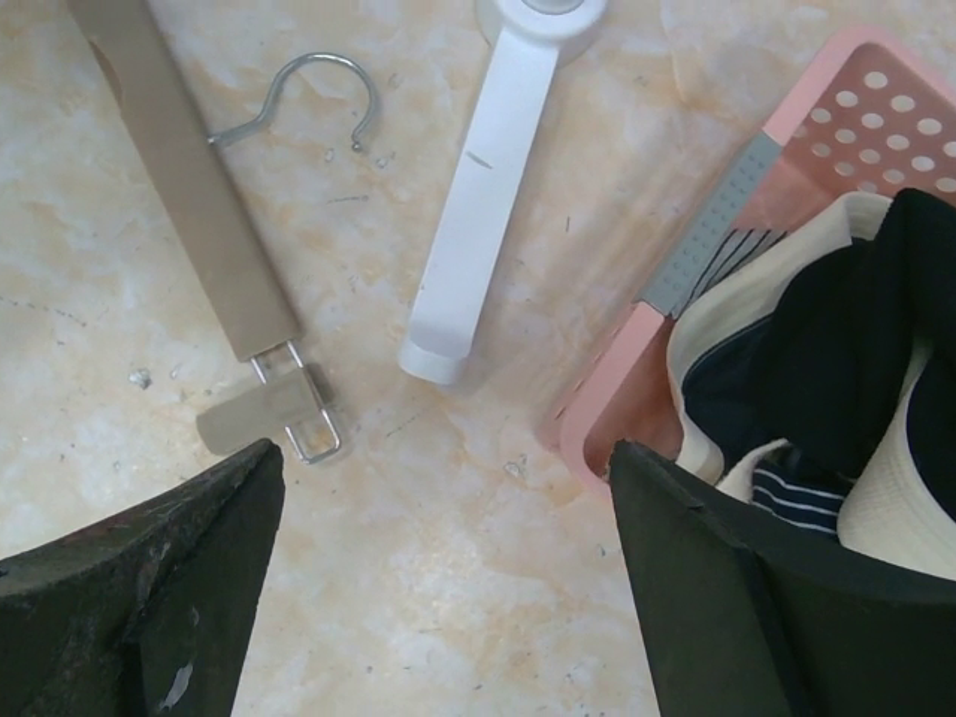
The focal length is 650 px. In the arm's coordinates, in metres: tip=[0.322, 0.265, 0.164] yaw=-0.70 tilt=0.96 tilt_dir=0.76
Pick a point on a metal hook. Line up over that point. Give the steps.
Metal hook: pixel (236, 133)
Going straight down, the gripper lands at: (404, 434)
Gap right in the picture ≈ -0.078 m
Gap up in the picture ≈ 0.133 m
Picture right, in the arm's axes = (cos(yaw), sin(yaw)) = (cos(-0.70), sin(-0.70)) = (0.765, -0.644)
Picture up, in the arm's axes = (-sin(yaw), cos(yaw)) = (0.644, 0.765)
Move = gap right × picture right + gap up × picture up = -0.078 × (0.765, -0.644) + 0.133 × (0.644, 0.765) = (0.026, 0.152) m
Target = tip + move = (0.322, 0.265) + (0.026, 0.152) = (0.348, 0.417) m
Distance to move = √(0.026² + 0.152²) = 0.154 m
Already lined up (within 0.02 m)? 0.154 ≥ 0.02, so no
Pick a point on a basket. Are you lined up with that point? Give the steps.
Basket: pixel (870, 130)
Going straight down, the gripper lands at: (404, 434)
Gap right in the picture ≈ 0.196 m
Gap up in the picture ≈ 0.134 m
Picture right, in the arm's axes = (cos(yaw), sin(yaw)) = (cos(-0.70), sin(-0.70)) = (0.765, -0.644)
Picture up, in the arm's axes = (-sin(yaw), cos(yaw)) = (0.644, 0.765)
Move = gap right × picture right + gap up × picture up = 0.196 × (0.765, -0.644) + 0.134 × (0.644, 0.765) = (0.236, -0.024) m
Target = tip + move = (0.322, 0.265) + (0.236, -0.024) = (0.558, 0.241) m
Distance to move = √(0.236² + (-0.024)²) = 0.237 m
Lined up (within 0.02 m)? 0.237 ≥ 0.02, so no
